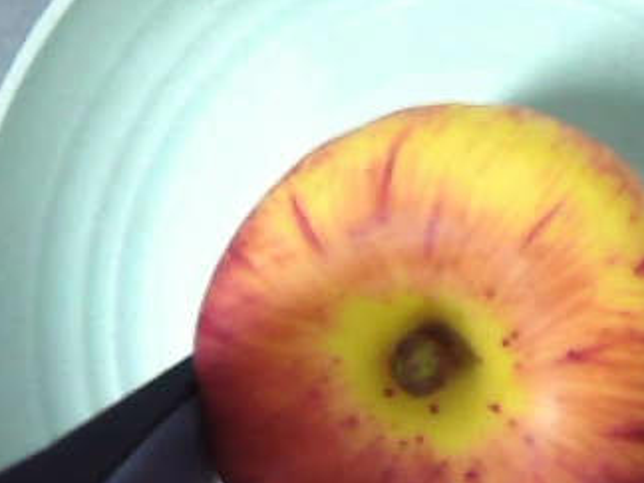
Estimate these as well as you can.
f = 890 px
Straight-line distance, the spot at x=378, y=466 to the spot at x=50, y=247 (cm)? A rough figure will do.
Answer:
~12 centimetres.
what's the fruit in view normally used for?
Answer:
It's normally eaten, either raw or in cooking and baking.
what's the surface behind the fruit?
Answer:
a pale mint-green round dish
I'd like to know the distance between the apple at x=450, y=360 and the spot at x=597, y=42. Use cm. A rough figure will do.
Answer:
~9 centimetres.
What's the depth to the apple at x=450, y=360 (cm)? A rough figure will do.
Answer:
~11 centimetres.
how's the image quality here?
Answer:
It's soft and low-res, with an overexposed patch on the pale dish.
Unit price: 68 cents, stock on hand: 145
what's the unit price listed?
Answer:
68 cents
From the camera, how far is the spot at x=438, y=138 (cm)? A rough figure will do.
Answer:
~11 centimetres.
